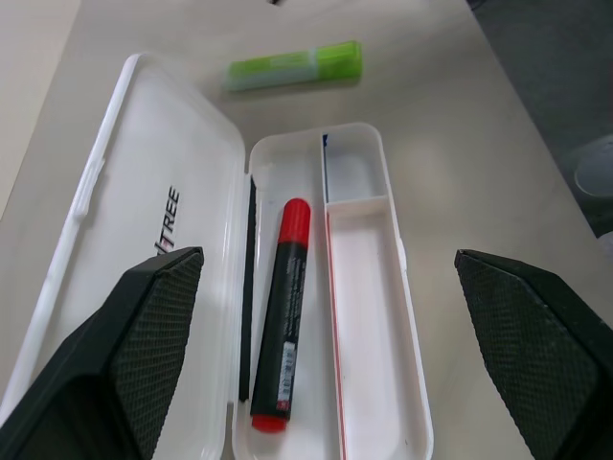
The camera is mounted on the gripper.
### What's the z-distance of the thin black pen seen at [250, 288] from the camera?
21.2 cm.

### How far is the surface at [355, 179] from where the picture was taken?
23.3 cm.

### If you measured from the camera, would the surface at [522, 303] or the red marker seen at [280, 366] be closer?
The surface at [522, 303].

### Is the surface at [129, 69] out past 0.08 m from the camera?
Yep.

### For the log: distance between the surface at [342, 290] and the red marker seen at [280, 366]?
5.3 cm.

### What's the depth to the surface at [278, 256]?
20.8 cm.

